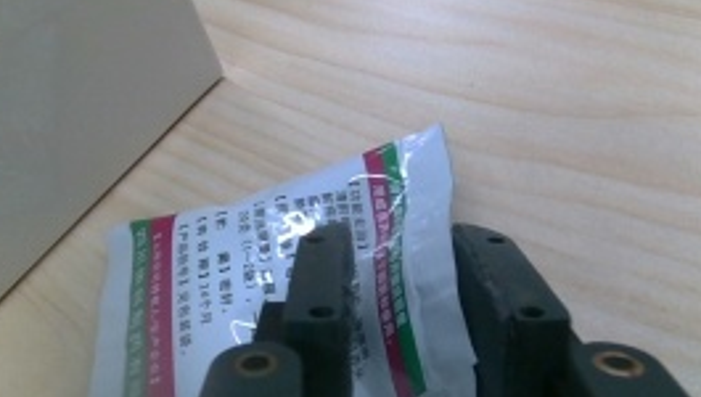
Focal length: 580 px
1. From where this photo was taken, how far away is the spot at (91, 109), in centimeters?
Around 14 cm.
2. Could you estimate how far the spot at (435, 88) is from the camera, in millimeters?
Around 153 mm.
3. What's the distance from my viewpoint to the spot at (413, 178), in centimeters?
Around 11 cm.
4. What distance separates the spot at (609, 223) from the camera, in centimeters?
Around 12 cm.
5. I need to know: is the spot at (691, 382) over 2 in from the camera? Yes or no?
Yes.
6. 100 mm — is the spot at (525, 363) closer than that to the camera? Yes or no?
Yes.
